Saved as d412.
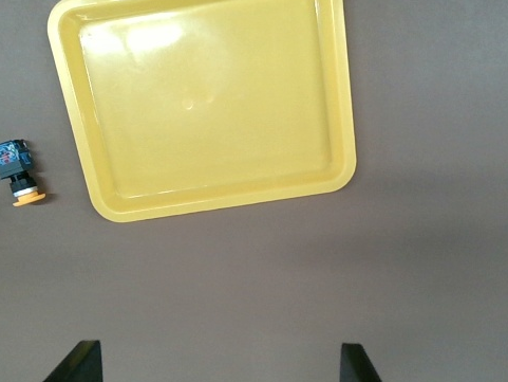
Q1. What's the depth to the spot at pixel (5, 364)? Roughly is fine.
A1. Maybe 594 millimeters.

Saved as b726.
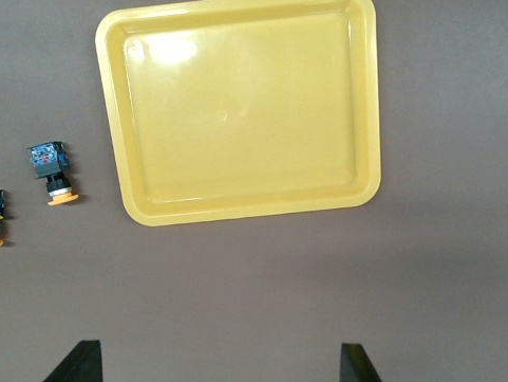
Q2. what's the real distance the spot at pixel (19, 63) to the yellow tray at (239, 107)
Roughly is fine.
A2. Best guess: 285 millimeters.

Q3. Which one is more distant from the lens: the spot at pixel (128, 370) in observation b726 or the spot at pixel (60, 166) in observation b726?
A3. That's the spot at pixel (128, 370) in observation b726.

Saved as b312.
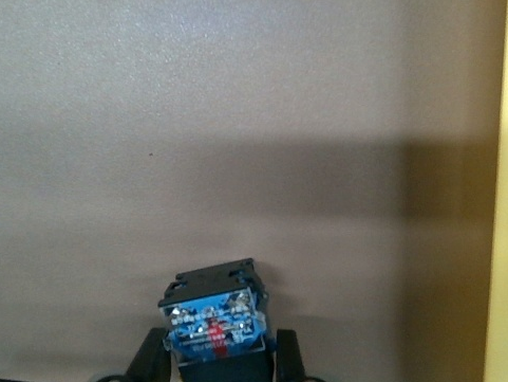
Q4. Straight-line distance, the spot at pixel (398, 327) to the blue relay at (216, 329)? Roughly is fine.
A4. Close to 77 millimeters.

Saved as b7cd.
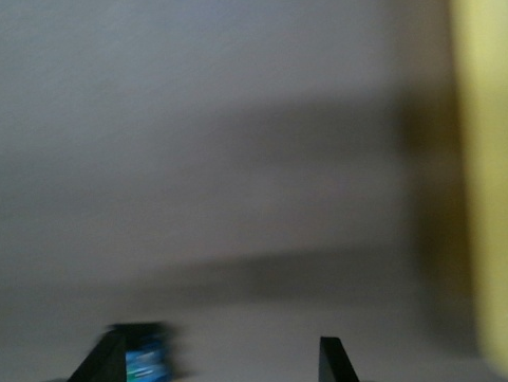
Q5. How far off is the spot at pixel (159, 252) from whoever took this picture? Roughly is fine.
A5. Estimated at 226 millimeters.

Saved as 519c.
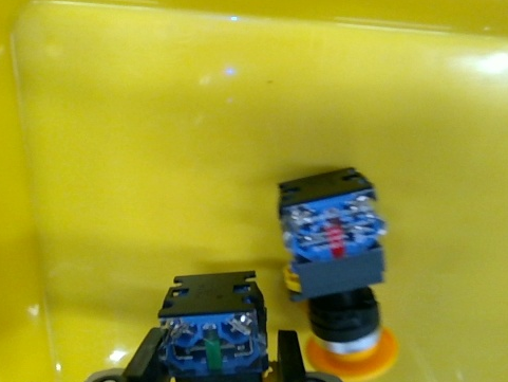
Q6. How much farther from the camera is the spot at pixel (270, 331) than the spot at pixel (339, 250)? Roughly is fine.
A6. Approximately 47 millimeters.

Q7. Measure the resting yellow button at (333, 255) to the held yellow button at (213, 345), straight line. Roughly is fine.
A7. Around 53 millimeters.

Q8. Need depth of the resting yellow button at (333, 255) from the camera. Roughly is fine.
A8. Depth: 147 millimeters.

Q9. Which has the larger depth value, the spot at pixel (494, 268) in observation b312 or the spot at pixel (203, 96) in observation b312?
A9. The spot at pixel (203, 96) in observation b312 is further.

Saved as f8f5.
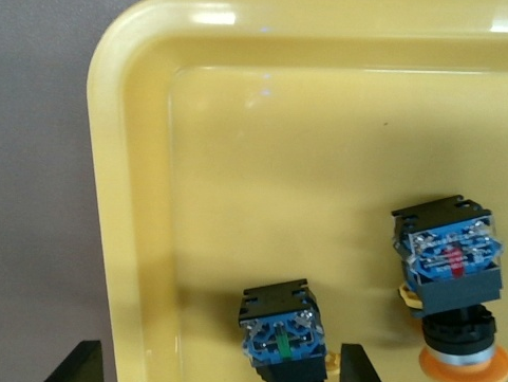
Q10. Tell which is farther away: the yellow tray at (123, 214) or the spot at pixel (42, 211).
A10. My answer is the spot at pixel (42, 211).

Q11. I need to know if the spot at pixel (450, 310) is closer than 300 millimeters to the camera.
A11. yes

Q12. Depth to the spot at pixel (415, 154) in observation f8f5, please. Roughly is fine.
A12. Estimated at 181 millimeters.

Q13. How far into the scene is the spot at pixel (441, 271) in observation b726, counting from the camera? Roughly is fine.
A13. Looks like 573 millimeters.

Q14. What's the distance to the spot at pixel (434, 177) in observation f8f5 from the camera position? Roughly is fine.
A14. Approximately 184 millimeters.

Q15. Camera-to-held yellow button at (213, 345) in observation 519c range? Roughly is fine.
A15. 138 millimeters or so.

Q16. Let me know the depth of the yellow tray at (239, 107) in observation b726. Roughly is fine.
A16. I'd estimate 530 millimeters.

